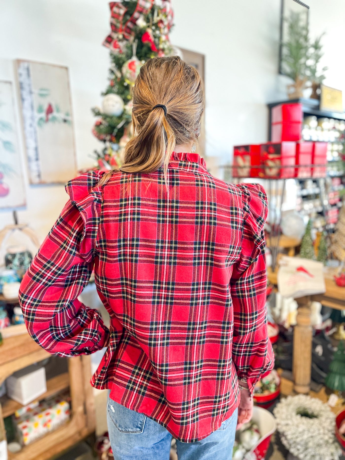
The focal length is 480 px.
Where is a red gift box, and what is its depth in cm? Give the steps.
Location: (278, 160)
Opposite edges: (267, 177), (288, 142)
Apparent span = √((288 − 267)² + (177 − 142)²) = 41 px
Actual span ≈ 18.5 cm
Depth = focal length × actual span ÷ apparent span = 480 × 18.5 ÷ 41 = 216.6 cm
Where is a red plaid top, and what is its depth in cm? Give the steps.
Location: (158, 290)
Opposite edges: (114, 173), (213, 430)
Apparent span = √((213 − 114)² + (430 − 173)²) = 275 px
Actual span ≈ 70.0 cm
Depth = focal length × actual span ÷ apparent span = 480 × 70.0 ÷ 275 = 122.2 cm
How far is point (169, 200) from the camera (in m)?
1.165
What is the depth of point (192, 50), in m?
2.900
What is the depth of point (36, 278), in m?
1.169
